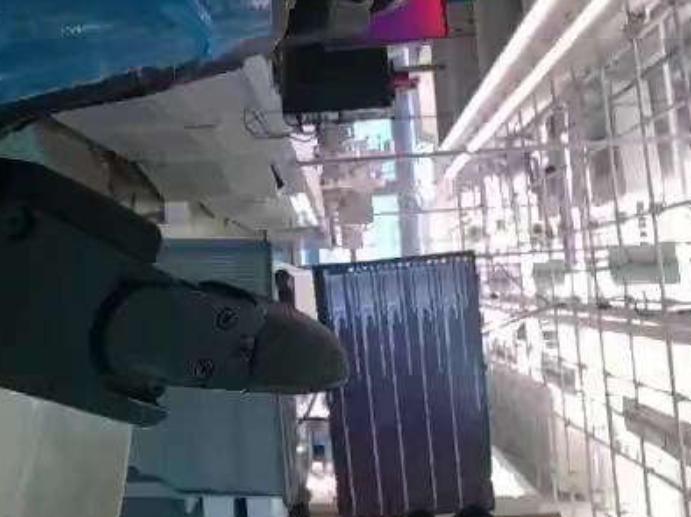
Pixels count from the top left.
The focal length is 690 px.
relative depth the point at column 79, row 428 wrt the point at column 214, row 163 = -2.36 m.
